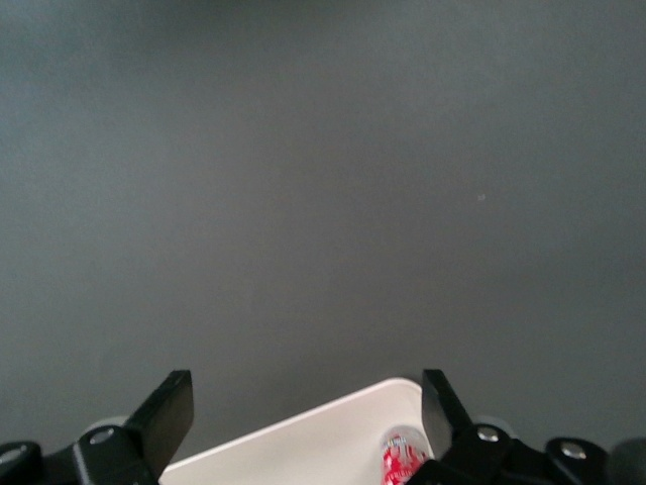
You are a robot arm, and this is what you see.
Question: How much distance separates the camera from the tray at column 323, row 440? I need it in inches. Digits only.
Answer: 17

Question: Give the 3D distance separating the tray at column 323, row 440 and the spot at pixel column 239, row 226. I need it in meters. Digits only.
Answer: 0.26

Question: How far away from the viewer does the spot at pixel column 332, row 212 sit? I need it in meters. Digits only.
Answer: 0.42

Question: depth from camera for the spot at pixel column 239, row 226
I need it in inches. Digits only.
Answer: 17

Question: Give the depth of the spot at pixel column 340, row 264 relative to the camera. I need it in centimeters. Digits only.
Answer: 42

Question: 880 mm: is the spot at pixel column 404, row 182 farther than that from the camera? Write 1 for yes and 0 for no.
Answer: 0

